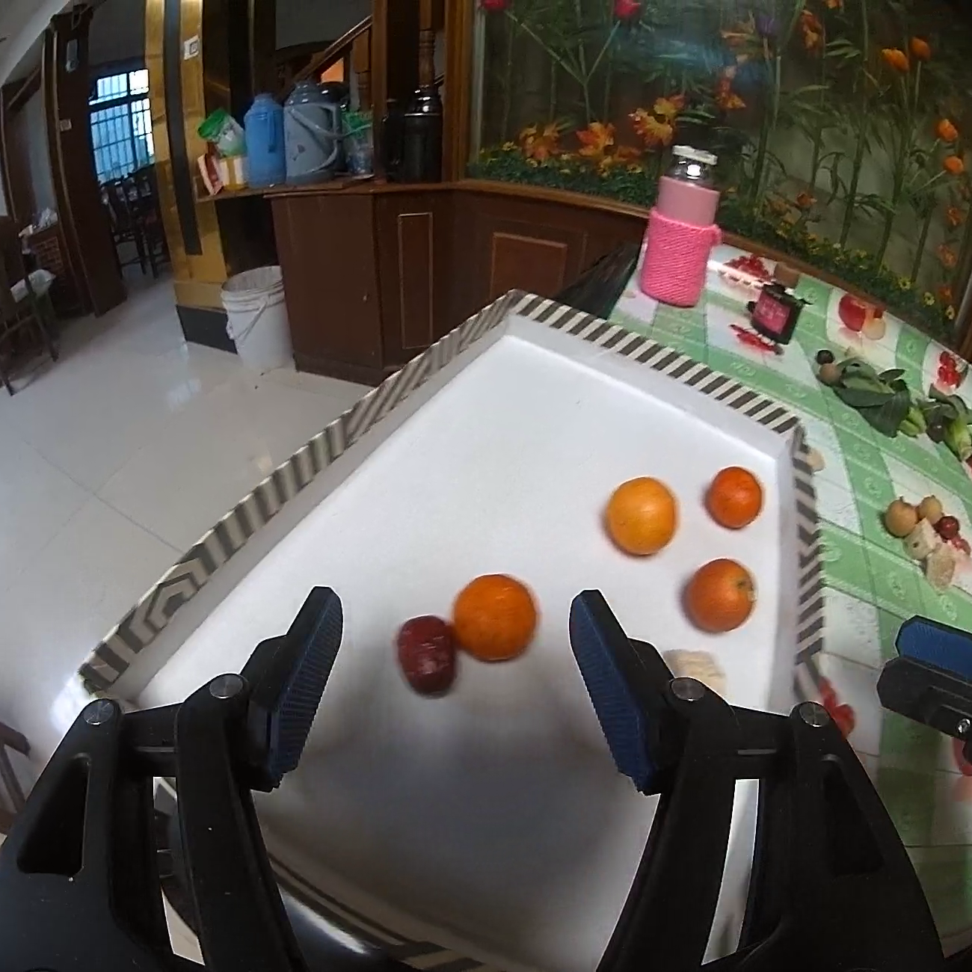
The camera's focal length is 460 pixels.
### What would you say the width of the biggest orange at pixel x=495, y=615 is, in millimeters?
That'd be about 29mm.

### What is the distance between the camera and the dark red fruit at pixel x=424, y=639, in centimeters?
Close to 14.6cm.

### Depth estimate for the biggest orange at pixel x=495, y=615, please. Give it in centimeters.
Roughly 14.9cm from the viewpoint.

